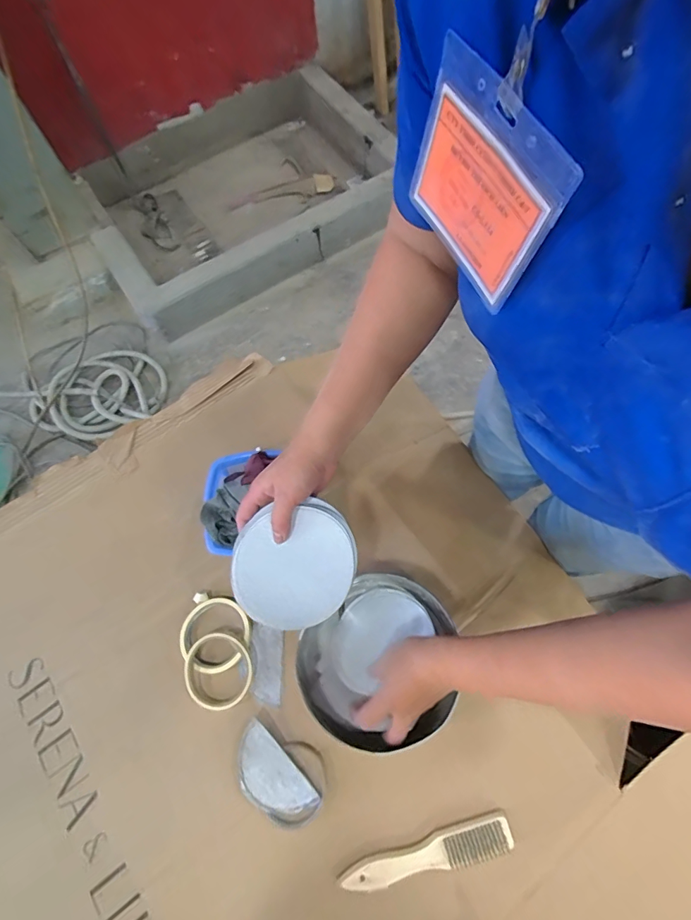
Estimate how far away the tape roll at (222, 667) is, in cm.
58.2
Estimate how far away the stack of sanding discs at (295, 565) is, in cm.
45.0
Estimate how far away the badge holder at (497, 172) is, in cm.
22.1
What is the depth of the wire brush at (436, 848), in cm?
48.1
